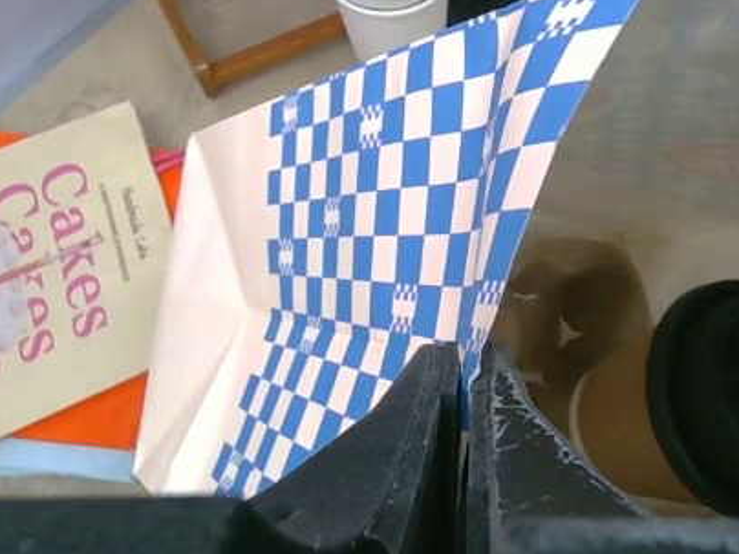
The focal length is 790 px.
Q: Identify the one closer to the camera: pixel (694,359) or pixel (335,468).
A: pixel (335,468)
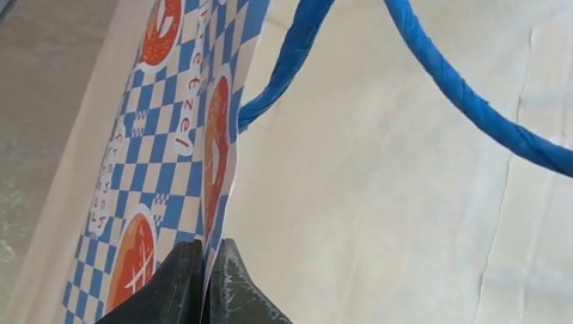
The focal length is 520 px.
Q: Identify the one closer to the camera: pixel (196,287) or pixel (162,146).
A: pixel (196,287)
